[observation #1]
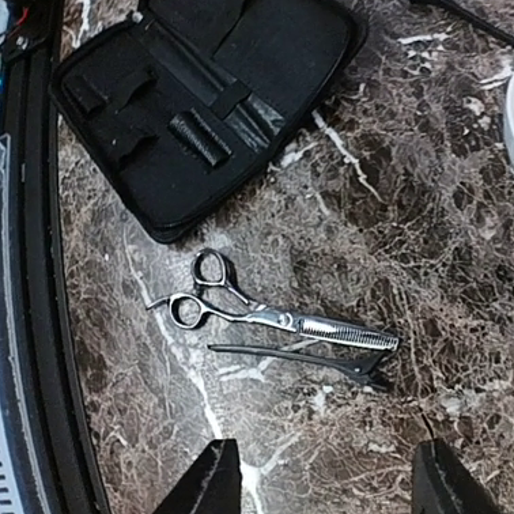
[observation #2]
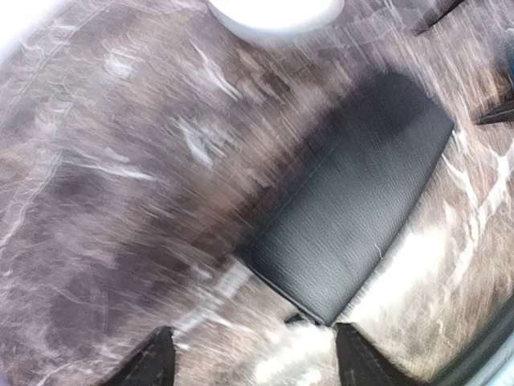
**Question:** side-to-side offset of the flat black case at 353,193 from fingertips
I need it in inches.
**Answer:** Right: 3 in.

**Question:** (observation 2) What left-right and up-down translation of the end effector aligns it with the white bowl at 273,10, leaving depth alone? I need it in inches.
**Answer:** Right: 1 in / up: 6 in.

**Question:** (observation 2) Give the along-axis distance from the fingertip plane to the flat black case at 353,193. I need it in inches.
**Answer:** 5 in.

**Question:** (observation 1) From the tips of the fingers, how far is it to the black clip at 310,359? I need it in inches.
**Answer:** 7 in.

